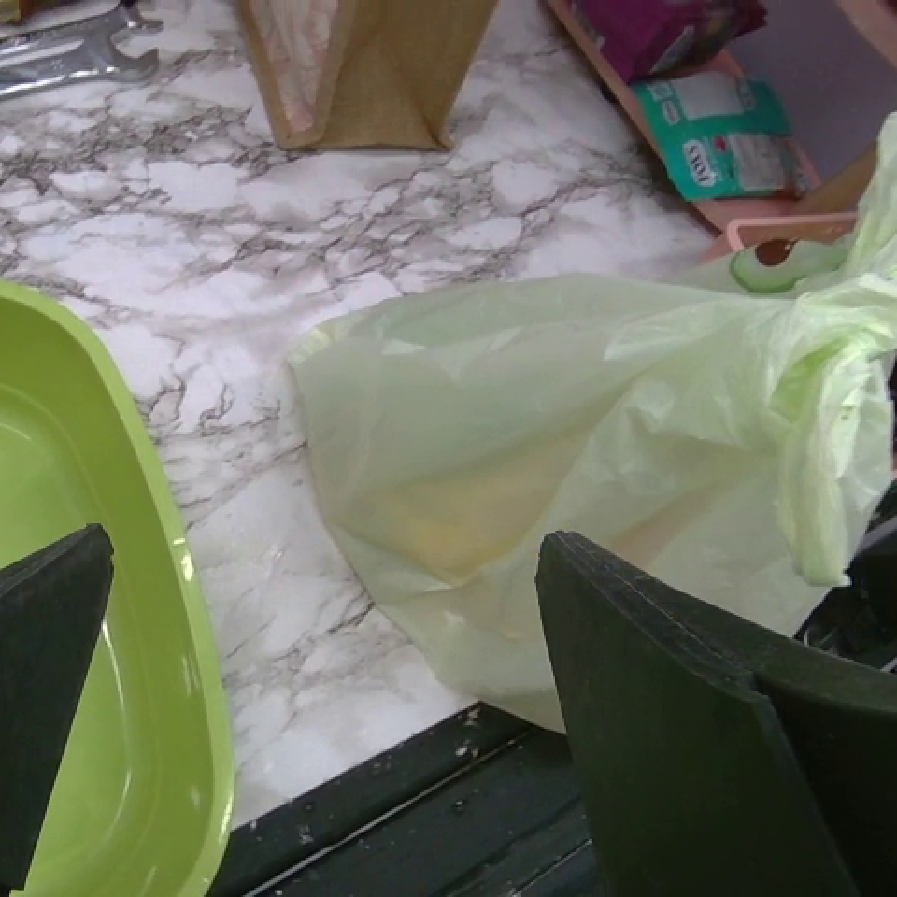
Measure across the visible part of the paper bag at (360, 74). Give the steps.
True span ~ 14.7 cm
Opposite edges: (256, 74), (464, 74)
Apparent span = 464 - 256 = 208 px
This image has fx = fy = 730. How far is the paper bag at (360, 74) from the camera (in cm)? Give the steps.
Depth = focal length * true span / apparent span = 730 * 14.7 / 208 = 51.6 cm
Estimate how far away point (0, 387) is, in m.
0.354
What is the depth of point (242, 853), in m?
0.338
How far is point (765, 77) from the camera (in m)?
0.705
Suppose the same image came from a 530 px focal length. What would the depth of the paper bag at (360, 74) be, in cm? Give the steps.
Depth = focal length * true span / apparent span = 530 * 14.7 / 208 = 37.5 cm
